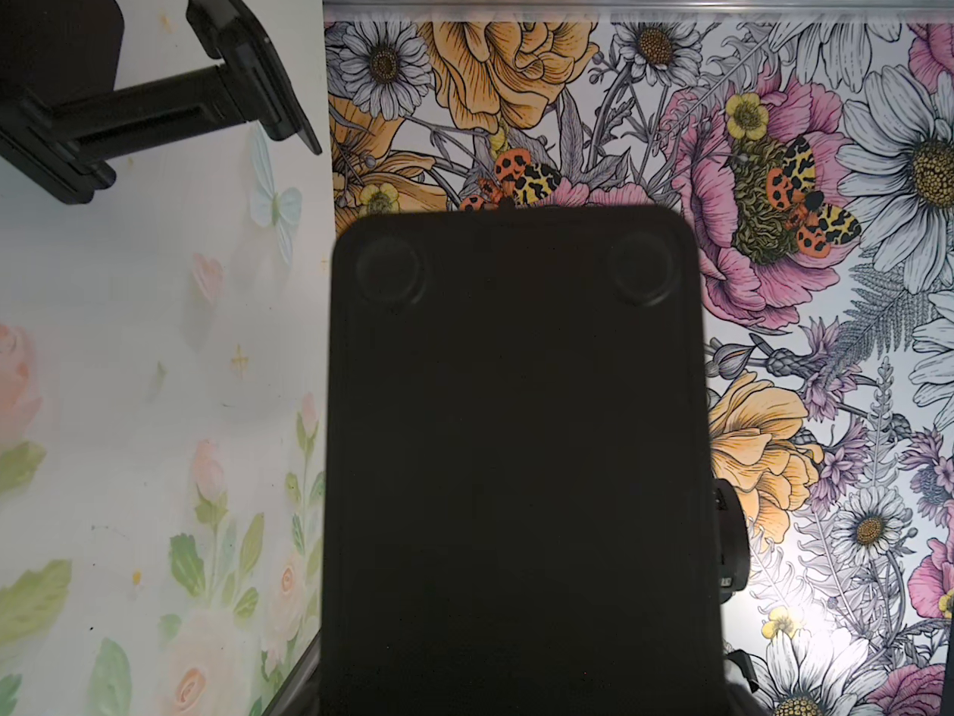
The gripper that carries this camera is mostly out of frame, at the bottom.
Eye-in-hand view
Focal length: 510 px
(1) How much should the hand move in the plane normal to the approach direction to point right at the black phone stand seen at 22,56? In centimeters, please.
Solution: It's 22.4 centimeters to the left and 12.3 centimeters up in the gripper's frame.
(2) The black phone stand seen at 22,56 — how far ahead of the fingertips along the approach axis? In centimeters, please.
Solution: Around 20.7 centimeters to go.
